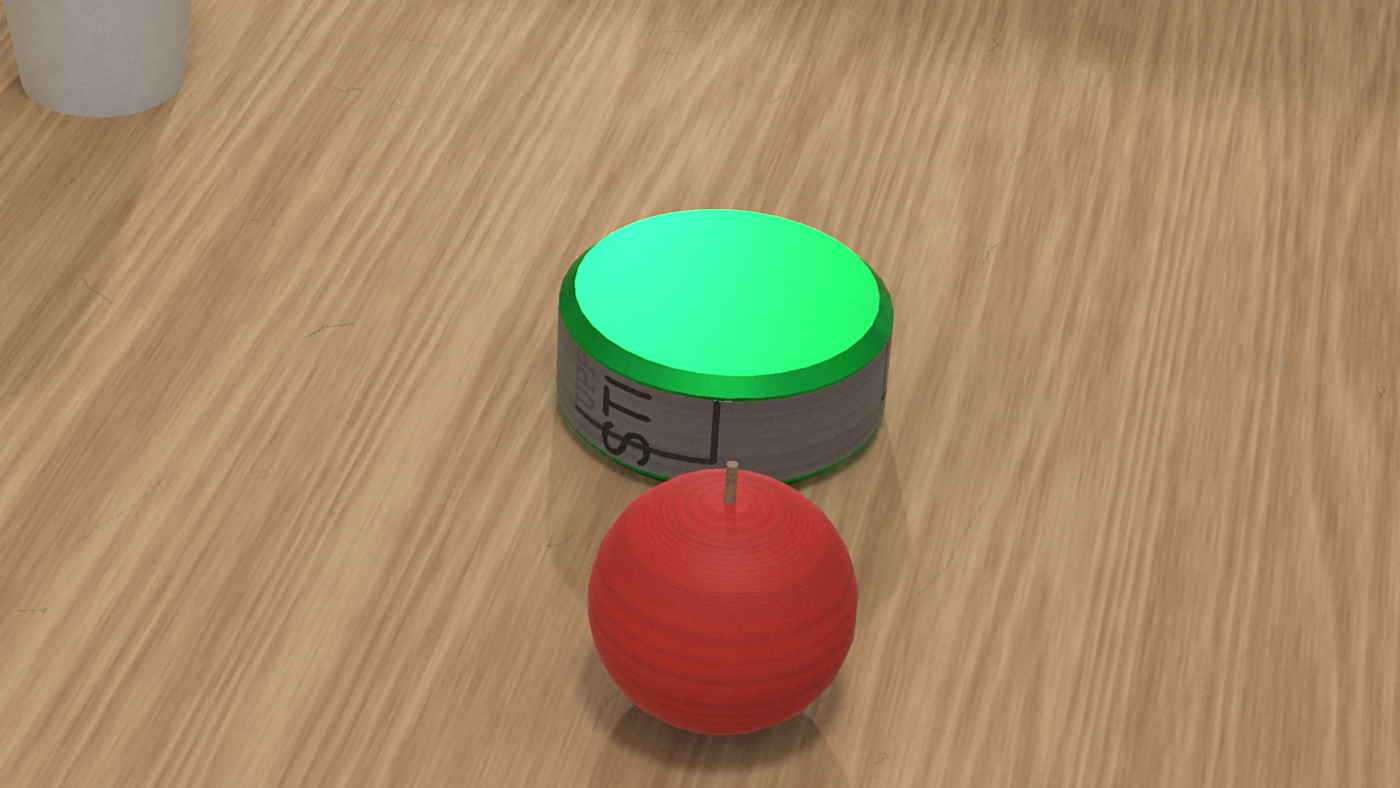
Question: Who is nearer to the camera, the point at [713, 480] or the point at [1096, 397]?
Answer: It looks like the point at [713, 480] is nearer.

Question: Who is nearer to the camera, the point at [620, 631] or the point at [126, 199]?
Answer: It looks like the point at [620, 631] is nearer.

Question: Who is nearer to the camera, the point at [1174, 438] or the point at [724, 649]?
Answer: It looks like the point at [724, 649] is nearer.

